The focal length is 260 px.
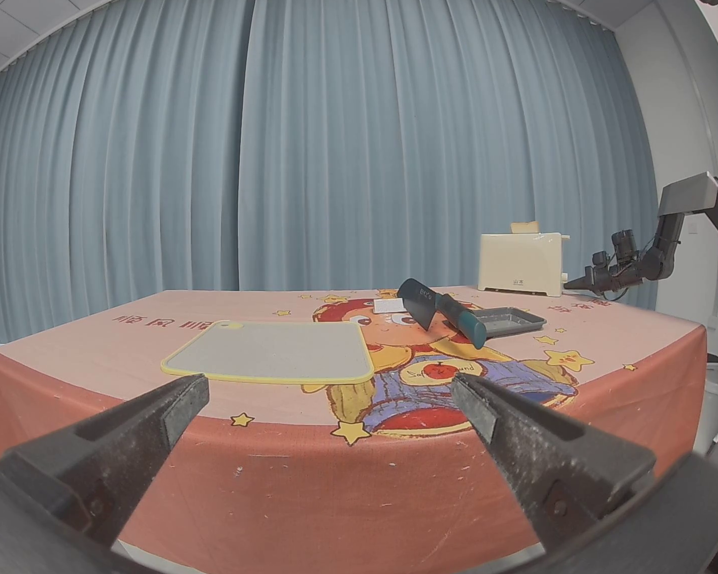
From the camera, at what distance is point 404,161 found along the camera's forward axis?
3.816ft

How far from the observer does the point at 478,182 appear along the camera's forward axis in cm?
122.5

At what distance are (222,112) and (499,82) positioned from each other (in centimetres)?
152.0

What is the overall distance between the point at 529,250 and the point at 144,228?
160.5cm

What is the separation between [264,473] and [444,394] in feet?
0.549

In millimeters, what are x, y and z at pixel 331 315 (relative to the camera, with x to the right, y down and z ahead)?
(-50, 54, 492)

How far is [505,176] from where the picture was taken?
4.050ft

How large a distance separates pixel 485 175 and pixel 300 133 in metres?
0.951

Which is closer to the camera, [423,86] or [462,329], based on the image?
[462,329]

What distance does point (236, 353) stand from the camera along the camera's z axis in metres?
0.307

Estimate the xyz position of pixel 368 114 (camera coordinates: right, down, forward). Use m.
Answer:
(0.067, -0.824, 1.110)

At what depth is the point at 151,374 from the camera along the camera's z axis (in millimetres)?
229

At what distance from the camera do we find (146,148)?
3.241 feet

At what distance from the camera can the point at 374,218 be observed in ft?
3.934

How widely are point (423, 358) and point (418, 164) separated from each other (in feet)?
3.626

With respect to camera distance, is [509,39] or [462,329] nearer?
[462,329]

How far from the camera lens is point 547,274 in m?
0.607

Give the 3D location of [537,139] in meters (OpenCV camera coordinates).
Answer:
(1.041, -0.784, 1.216)

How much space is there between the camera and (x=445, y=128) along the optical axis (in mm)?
1154

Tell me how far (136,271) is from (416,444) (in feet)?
4.945
